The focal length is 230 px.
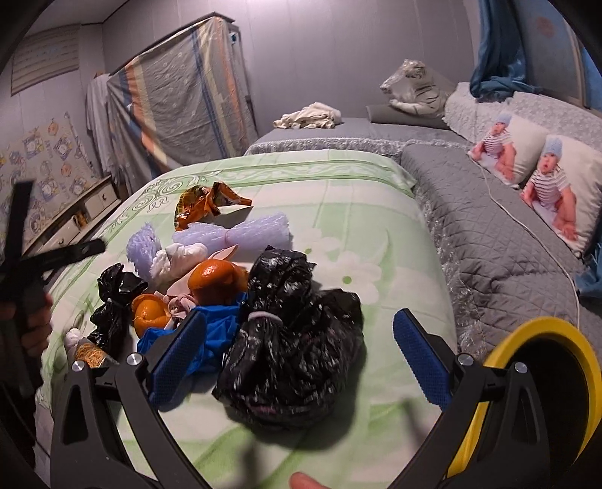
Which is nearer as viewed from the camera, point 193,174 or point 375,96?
point 193,174

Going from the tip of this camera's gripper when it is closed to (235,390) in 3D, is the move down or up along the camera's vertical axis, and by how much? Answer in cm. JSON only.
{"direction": "down", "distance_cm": 4.4}

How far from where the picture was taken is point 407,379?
135 mm

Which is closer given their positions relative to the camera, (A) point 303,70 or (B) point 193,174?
(B) point 193,174

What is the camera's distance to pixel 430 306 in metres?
0.19

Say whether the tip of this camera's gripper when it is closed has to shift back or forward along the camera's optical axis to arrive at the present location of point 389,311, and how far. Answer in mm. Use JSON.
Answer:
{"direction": "forward", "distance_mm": 55}

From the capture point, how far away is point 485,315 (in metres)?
0.36

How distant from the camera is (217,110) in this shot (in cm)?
156.8

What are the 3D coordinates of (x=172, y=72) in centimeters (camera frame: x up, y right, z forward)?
(148.7, -111.4, 134.8)

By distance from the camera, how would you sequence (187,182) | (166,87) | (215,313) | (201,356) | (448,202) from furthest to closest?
(166,87) → (448,202) → (187,182) → (215,313) → (201,356)

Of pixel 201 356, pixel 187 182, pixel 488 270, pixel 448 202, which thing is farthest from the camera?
pixel 448 202

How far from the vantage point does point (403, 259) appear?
0.23 m

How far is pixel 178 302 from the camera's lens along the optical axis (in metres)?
0.19

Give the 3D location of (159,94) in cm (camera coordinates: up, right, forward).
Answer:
(137.1, -129.4, 147.5)

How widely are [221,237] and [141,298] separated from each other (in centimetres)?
12.1

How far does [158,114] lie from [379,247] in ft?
7.57

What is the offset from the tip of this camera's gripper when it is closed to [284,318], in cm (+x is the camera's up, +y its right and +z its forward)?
(-1.4, -1.2, 2.4)

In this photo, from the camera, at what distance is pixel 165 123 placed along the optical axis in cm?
165.8

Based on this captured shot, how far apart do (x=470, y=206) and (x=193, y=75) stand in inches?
81.19

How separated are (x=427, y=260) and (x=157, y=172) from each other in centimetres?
250.0

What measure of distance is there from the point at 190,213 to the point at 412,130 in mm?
1602

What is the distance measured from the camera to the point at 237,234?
0.864 feet

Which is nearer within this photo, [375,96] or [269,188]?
[269,188]

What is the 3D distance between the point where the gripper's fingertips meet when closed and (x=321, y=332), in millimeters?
24

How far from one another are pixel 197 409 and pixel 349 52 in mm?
2349

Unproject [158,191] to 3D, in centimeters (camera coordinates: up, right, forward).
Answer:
(14.2, -38.2, 52.3)

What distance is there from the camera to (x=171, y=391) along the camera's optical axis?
0.215ft
